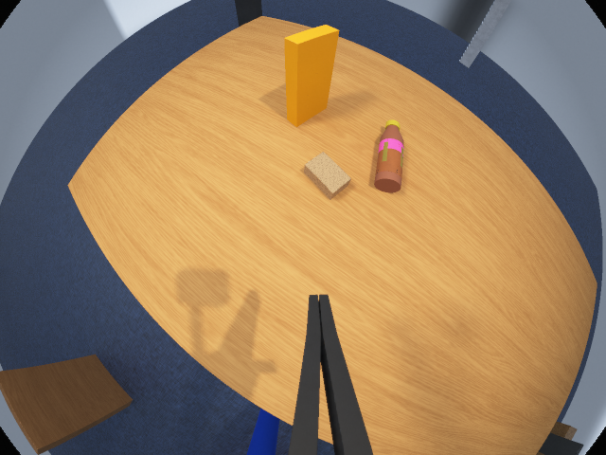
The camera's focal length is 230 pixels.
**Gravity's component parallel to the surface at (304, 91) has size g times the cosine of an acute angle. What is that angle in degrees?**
0 deg.

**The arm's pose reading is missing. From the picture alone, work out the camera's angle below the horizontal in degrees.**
75 deg.

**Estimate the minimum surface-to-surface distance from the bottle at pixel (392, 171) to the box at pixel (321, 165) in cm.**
4 cm.

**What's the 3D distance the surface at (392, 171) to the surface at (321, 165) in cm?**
12 cm.

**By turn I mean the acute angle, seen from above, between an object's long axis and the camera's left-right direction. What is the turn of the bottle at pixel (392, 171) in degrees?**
75 deg.

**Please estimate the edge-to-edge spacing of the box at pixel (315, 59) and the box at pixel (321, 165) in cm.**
9 cm.

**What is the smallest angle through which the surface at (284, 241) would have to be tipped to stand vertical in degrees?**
90 deg.

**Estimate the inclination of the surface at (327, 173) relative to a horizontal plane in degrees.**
0 deg.

